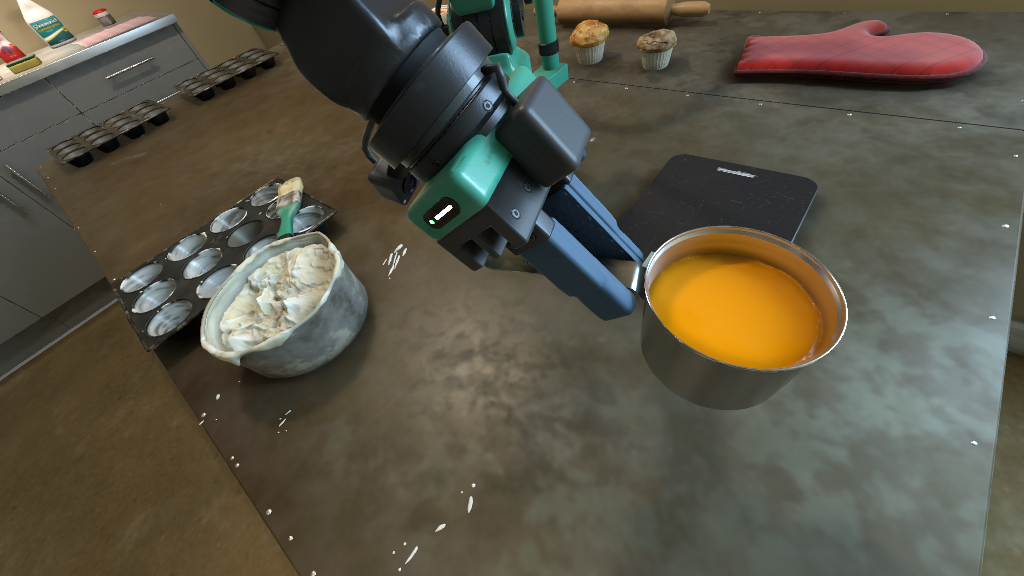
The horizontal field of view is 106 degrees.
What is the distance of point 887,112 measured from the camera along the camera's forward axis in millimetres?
519

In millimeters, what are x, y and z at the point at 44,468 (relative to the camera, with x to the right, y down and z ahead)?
(-1705, 658, 1424)

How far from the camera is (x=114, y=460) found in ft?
4.54

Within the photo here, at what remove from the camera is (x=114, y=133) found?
1046 millimetres

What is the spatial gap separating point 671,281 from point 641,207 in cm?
29.7

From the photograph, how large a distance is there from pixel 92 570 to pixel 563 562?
1671 mm

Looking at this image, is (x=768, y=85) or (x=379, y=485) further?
(x=768, y=85)

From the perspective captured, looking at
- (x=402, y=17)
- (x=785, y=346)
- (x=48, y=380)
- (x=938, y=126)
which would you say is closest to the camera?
(x=402, y=17)

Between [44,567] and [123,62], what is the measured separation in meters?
1.90

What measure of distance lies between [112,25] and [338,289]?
100.68 inches

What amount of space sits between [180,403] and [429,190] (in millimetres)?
1895

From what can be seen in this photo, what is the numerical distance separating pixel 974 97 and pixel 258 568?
173.0 centimetres

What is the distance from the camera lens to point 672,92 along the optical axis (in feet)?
2.17

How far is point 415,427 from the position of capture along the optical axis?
371 millimetres

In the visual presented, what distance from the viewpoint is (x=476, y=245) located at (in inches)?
6.16

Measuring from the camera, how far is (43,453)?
1469mm

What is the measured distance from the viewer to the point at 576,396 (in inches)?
14.09

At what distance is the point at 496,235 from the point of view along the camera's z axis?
14.8 cm

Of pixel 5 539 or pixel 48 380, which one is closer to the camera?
pixel 5 539

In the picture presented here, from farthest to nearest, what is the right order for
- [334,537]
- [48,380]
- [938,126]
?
1. [48,380]
2. [938,126]
3. [334,537]

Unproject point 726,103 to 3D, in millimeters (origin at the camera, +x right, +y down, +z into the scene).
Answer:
(334, -287, 608)

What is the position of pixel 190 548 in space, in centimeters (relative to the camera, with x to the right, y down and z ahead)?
(-93.5, 75.8, 113.6)

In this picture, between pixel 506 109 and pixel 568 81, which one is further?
pixel 568 81
